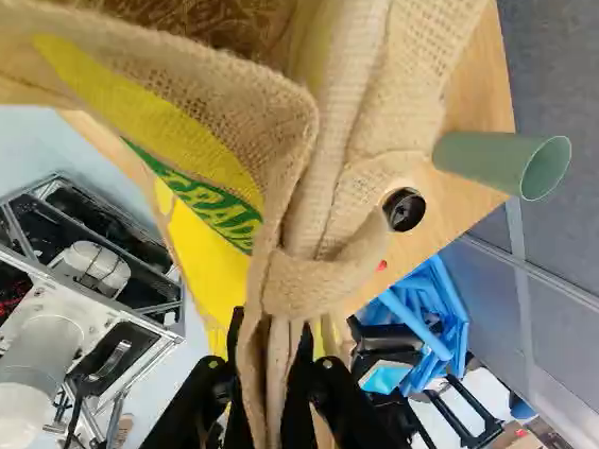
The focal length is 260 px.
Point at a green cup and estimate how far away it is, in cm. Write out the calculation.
Pixel: (498, 161)
Endpoints: (499, 190), (503, 133)
Size in the image = √((503 − 499)² + (190 − 133)²) = 57 px
Real size ≈ 8.2 cm
Depth = focal length × real size ÷ size in the image = 260 × 8.2 ÷ 57 = 37.4 cm
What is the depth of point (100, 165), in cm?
90.2
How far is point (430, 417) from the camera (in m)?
2.785
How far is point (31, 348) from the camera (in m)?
0.499
